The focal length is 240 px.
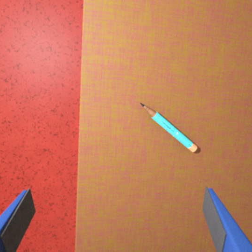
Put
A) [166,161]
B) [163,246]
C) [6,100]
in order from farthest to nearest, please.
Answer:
[6,100] > [163,246] > [166,161]

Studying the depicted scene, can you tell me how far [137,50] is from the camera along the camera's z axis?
13.59 inches

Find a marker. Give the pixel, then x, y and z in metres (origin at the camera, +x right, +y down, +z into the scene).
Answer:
(171, 129), at (0.068, 0.005, 0.364)

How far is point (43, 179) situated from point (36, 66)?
18.18 inches

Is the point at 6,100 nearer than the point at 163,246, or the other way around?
the point at 163,246

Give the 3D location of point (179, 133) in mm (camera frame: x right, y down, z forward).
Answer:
(81, 11, 369)

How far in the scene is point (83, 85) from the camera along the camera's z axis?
1.130ft

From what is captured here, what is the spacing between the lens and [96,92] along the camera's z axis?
34.9cm

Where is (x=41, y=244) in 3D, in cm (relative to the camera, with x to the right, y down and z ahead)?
(-37.7, 53.0, 110.6)

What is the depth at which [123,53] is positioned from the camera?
34.3cm

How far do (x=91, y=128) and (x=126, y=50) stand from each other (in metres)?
0.122

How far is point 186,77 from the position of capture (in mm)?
364

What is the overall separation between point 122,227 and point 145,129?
16.6 cm

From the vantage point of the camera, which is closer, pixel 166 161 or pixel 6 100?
pixel 166 161

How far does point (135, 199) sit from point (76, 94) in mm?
682

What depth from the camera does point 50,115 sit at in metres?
0.995

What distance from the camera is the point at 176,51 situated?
353 mm

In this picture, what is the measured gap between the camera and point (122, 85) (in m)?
0.352
